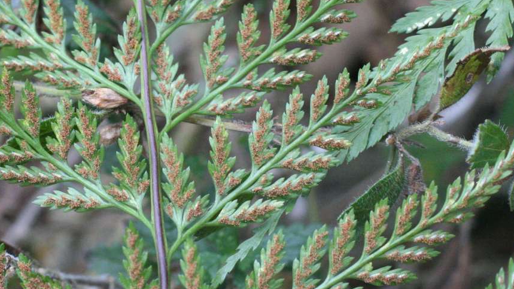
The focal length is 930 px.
<question>So how far is pixel column 134, row 172 from the broad green leaf at column 467, row 74?
[A] 41 mm
[B] 165 mm
[C] 21 mm
[D] 83 mm</question>
<answer>[D] 83 mm</answer>
<question>If I'm looking through this camera, how far away is the broad green leaf at column 467, row 74?
[A] 222 mm
[B] 399 mm</question>
<answer>[A] 222 mm</answer>
<question>400 mm: is pixel column 45, row 192 farther than that from the camera?
[A] No
[B] Yes</question>
<answer>[A] No</answer>
<question>Compute the depth of pixel column 134, row 32 in camera coordinates.
[A] 497 mm
[B] 229 mm</question>
<answer>[B] 229 mm</answer>
<question>Determine whether pixel column 134, row 172 is located at a distance greater than 500 mm from the camera.
[A] No
[B] Yes</question>
<answer>[A] No</answer>
<question>Let me know the depth of pixel column 151, row 16.
[A] 236 mm
[B] 130 mm</question>
<answer>[A] 236 mm</answer>
